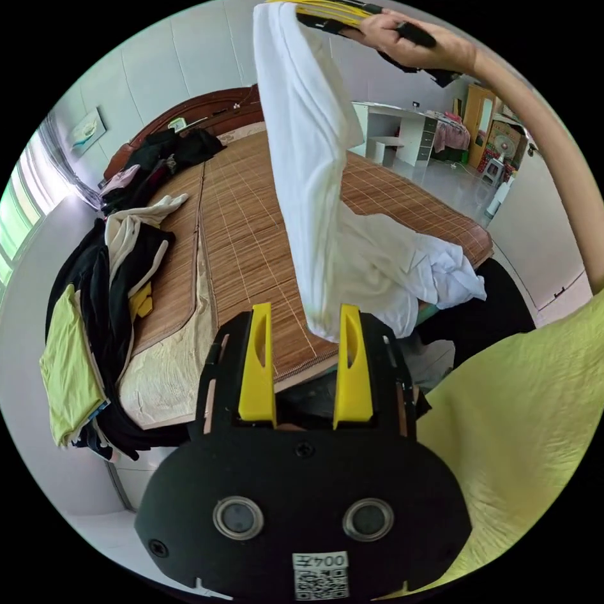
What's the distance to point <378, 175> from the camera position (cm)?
Approximately 54.8 cm.
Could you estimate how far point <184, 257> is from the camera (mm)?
Approximately 443 mm.
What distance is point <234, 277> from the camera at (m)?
Approximately 0.374 m.
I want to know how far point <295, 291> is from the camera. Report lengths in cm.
Approximately 31.9 cm.
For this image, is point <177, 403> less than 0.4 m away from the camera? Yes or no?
Yes.
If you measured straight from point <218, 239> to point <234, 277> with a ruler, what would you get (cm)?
Approximately 16.8 cm.
